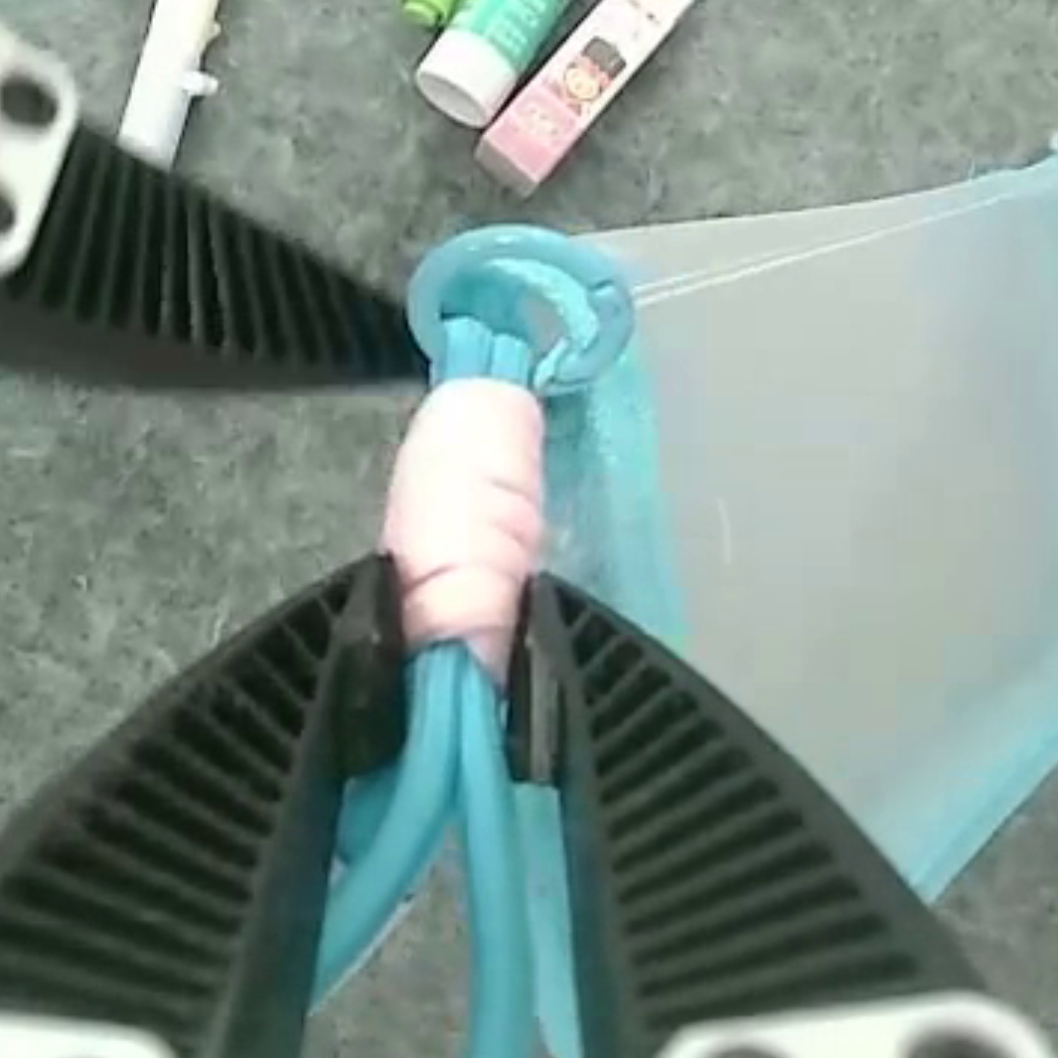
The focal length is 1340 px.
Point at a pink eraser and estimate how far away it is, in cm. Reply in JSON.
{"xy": [558, 105], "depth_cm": 30.1}
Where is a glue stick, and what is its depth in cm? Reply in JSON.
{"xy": [493, 40], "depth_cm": 29.7}
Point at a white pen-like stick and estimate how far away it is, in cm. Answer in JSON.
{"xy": [168, 81], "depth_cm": 28.9}
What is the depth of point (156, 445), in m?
0.288
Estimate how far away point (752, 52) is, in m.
0.325
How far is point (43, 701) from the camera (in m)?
0.279
